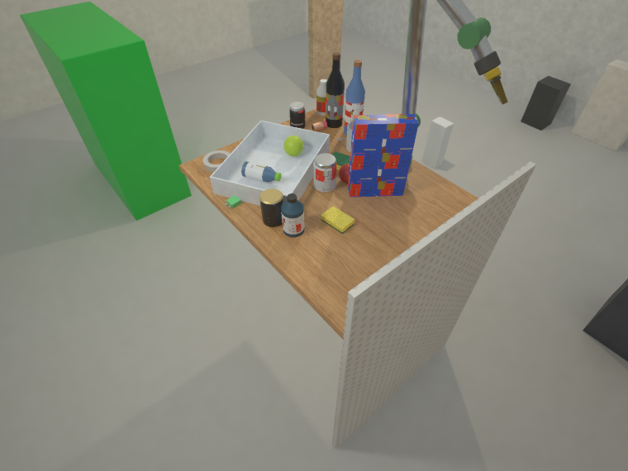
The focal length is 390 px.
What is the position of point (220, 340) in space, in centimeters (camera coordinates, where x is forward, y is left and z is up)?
(200.7, 48.7, -54.6)

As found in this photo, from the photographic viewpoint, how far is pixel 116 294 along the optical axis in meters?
2.21

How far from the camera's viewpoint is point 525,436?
1.69 m

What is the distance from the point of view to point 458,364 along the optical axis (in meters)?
1.91

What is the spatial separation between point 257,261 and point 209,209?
60.6cm

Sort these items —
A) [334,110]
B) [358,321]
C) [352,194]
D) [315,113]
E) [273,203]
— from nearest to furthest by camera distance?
[358,321]
[273,203]
[352,194]
[334,110]
[315,113]

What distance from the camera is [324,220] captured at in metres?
1.28

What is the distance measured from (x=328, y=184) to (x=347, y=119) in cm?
39.1

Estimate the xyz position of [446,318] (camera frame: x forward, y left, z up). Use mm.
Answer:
(1614, -555, -347)

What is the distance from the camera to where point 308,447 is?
1660mm

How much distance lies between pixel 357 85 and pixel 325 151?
0.911 ft

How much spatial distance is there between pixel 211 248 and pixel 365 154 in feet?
4.89

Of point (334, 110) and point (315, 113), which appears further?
point (315, 113)

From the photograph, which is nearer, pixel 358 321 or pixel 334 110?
pixel 358 321

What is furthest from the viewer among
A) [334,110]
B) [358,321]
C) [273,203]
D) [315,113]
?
[315,113]

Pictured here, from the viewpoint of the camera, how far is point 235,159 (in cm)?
146.3

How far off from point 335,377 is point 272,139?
3.783ft

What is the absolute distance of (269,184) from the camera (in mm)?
1419

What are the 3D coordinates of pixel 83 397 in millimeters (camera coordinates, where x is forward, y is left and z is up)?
(1812, 1079, -754)

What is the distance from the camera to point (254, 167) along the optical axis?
1400mm

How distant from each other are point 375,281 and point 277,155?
0.85 m

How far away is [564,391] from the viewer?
1.82 metres

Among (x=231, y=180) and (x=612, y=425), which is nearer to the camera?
(x=231, y=180)
